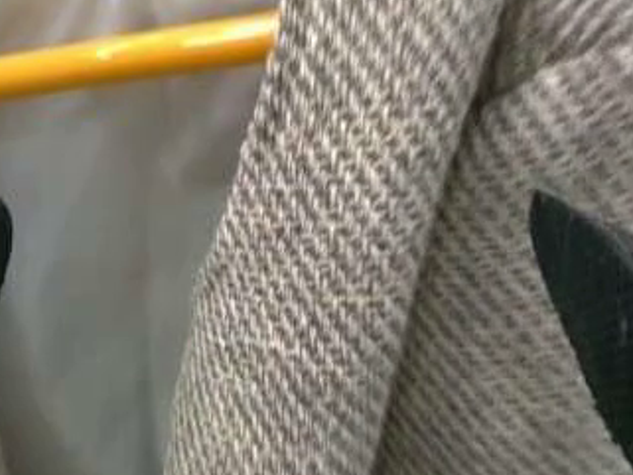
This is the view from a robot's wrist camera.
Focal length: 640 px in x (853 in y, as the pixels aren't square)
Operator: So how far away from us is the surface at (610, 332) in this picture?
Options: 2.4 inches | 4.2 inches
Robot: 4.2 inches
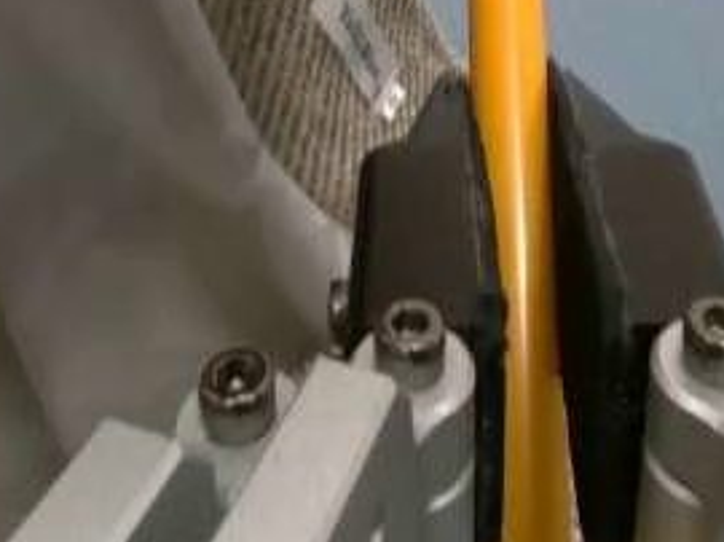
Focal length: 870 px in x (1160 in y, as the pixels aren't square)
Operator: So how far away from us is the surface at (521, 108) in this picture?
Options: 4.8 inches | 2.5 inches
Robot: 4.8 inches
